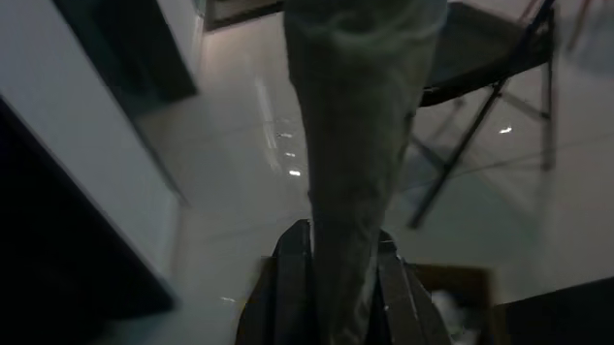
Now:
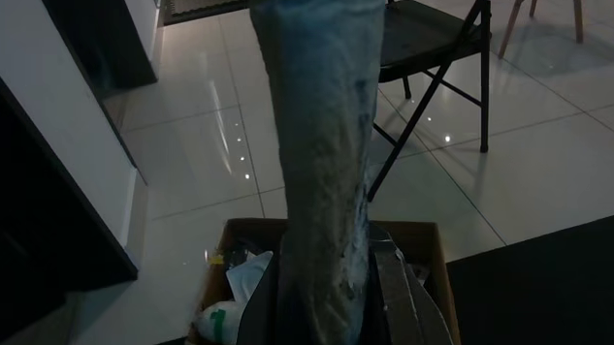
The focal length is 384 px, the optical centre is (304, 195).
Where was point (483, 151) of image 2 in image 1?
[545, 170]
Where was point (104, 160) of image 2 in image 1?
[143, 191]
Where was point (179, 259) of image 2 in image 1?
[218, 289]
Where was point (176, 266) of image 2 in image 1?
[214, 298]
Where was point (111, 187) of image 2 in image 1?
[150, 219]
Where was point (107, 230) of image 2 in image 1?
[146, 265]
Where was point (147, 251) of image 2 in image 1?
[188, 279]
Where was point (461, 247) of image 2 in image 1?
[519, 285]
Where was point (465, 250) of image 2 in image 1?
[523, 289]
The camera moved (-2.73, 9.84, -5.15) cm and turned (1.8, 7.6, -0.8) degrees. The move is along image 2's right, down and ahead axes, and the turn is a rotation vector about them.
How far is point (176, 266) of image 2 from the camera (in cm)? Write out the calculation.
Match in image 1: (214, 298)
Lens distortion: small
Corrected for the turn = (214, 298) rotated by (-1.8, -7.6, 0.8) degrees = (155, 314)
Disparity in y = 314 − 266 = 48 px
Pixels from centre = 314 − 195 = 119 px
Depth = (focal length × move down − pixels from centre × move ahead) ÷ disparity = (384 × 9.84 − 119 × (-5.15)) ÷ 48 = (3778.56 − (-612.85)) ÷ 48 = 4391.41 ÷ 48 = 91.5 cm
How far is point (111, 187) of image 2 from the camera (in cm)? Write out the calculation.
Match in image 1: (150, 219)
Lens distortion: small
Corrected for the turn = (150, 219) rotated by (-1.8, -7.6, 0.8) degrees = (86, 230)
Disparity in y = 230 − 187 = 43 px
Pixels from centre = 230 − 195 = 35 px
Depth = (focal length × move down − pixels from centre × move ahead) ÷ disparity = (384 × 9.84 − 35 × (-5.15)) ÷ 43 = (3778.56 − (-180.25)) ÷ 43 = 3958.81 ÷ 43 = 92.1 cm
